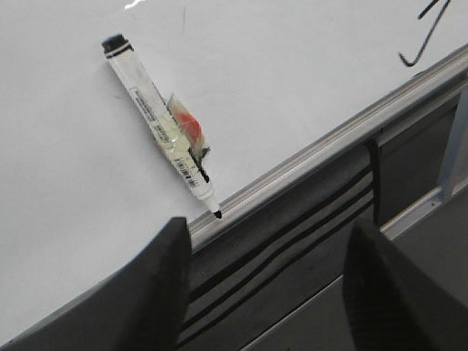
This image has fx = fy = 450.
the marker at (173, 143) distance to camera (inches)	11.0
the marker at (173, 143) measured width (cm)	1.6
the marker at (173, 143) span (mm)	137
